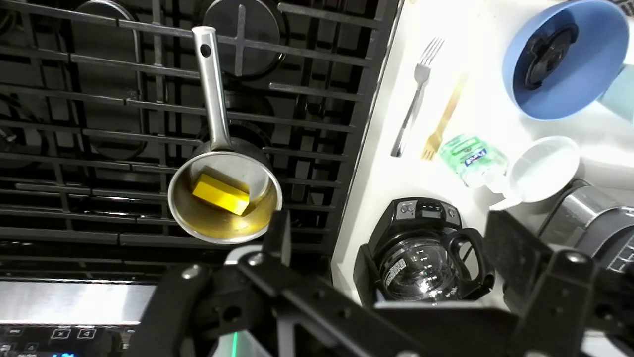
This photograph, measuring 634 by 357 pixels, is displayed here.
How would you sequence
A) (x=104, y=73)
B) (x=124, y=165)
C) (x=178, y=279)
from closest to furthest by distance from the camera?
(x=178, y=279), (x=104, y=73), (x=124, y=165)

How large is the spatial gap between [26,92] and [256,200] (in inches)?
13.50

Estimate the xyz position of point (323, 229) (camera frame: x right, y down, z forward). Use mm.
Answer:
(7, 89, 667)

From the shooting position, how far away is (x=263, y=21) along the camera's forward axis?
1.643 ft

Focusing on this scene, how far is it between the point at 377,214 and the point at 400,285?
0.14 m

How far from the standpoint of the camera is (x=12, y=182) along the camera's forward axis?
22.43 inches

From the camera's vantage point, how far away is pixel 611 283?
0.11m

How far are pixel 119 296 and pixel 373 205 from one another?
0.47 meters

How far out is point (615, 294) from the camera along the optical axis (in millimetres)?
110

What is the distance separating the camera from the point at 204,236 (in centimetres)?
52.7

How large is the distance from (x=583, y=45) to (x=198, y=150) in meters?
0.61

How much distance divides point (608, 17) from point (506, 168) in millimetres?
258

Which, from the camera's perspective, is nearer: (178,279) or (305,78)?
(178,279)

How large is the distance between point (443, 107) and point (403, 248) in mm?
267

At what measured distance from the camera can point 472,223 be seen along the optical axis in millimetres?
741

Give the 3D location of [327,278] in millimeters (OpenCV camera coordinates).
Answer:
(15, 184, 683)

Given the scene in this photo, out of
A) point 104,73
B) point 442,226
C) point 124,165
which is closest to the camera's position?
point 104,73

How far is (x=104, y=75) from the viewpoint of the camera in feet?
1.66

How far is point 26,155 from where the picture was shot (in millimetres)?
535

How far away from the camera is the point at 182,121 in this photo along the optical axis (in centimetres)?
56.1

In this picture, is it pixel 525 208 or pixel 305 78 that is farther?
pixel 525 208

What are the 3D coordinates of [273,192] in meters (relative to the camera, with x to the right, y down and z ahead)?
(-0.070, 0.017, 0.549)
